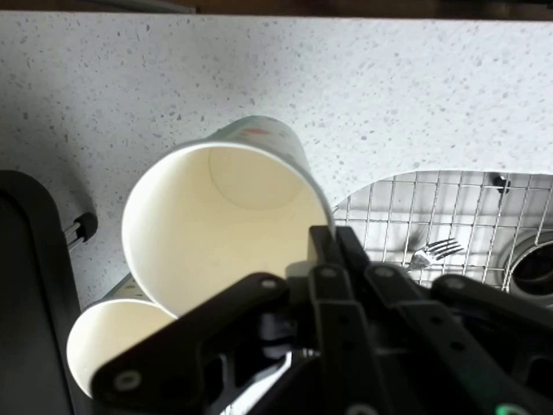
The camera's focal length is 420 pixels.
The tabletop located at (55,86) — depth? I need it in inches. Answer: The camera sees the tabletop located at (55,86) at a depth of 11.8 in.
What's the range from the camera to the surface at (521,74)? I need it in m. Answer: Seen from the camera, the surface at (521,74) lies at a depth of 0.287 m.
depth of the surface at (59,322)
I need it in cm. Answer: Relative to the camera, the surface at (59,322) sits at a depth of 27.0 cm.
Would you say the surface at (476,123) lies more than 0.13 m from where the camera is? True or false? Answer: true
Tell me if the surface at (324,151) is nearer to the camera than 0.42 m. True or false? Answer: true
